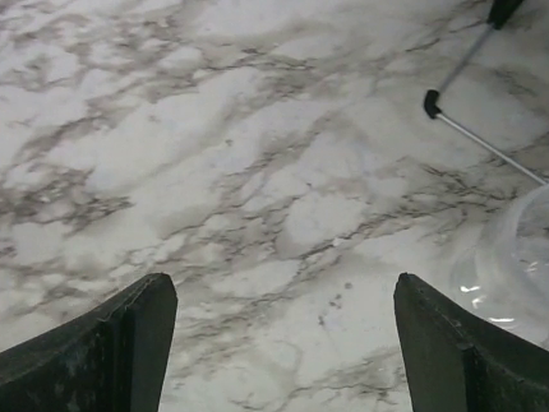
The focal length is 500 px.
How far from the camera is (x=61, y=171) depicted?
0.488 m

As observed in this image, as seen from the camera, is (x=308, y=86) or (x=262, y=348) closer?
(x=262, y=348)

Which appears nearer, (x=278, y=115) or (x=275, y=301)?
(x=275, y=301)

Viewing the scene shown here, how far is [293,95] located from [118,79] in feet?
0.582

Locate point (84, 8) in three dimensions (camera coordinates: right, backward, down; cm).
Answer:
(-19.6, -53.4, -20.5)

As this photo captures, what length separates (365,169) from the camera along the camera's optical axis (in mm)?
421

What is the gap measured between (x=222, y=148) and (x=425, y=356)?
14.37 inches

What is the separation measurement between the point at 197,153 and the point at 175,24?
14.0 centimetres

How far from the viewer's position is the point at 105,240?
45.8 centimetres

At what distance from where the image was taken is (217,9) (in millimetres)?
497

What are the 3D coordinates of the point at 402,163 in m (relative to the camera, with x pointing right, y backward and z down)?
(0.108, -0.415, -0.035)

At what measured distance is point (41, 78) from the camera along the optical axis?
52.2 cm

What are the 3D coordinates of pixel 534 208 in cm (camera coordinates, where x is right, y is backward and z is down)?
(11.9, -22.2, 0.1)

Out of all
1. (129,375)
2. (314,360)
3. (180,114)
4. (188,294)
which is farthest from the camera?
(180,114)

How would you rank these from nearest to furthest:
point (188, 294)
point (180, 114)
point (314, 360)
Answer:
point (314, 360) → point (188, 294) → point (180, 114)

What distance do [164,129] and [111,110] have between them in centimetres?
6.1

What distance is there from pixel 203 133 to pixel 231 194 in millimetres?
66

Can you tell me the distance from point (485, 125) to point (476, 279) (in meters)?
0.129

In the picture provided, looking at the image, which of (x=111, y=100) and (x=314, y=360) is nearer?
(x=314, y=360)

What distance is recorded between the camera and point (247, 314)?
0.412 m

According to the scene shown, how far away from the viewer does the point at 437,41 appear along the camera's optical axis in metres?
0.437

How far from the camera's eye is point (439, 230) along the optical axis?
1.294 ft

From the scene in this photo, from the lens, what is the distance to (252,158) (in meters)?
0.447
